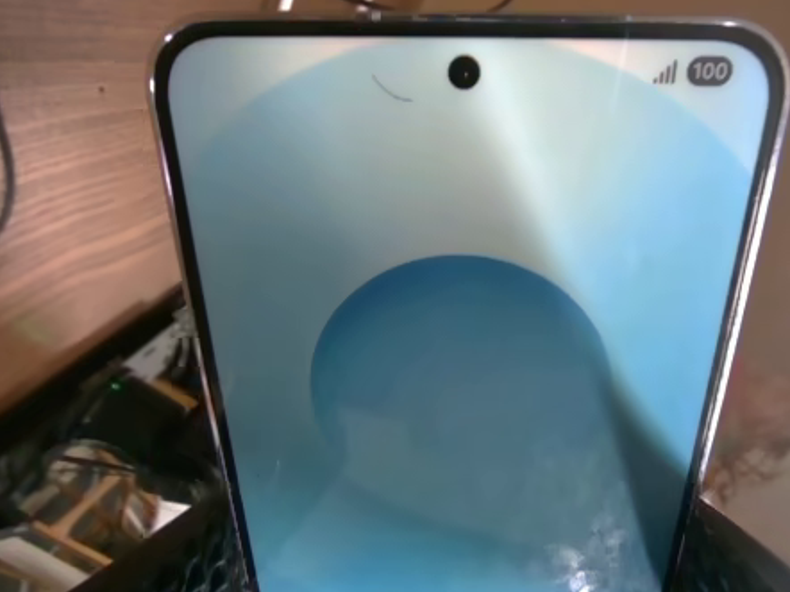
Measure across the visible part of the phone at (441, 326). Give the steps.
Actual size ≈ 7.0 cm
Edges: (199, 326), (735, 326)
Apparent size = 735 - 199 = 536 px
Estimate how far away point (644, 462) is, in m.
0.08
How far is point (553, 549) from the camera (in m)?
0.09
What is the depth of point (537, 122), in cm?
6.6
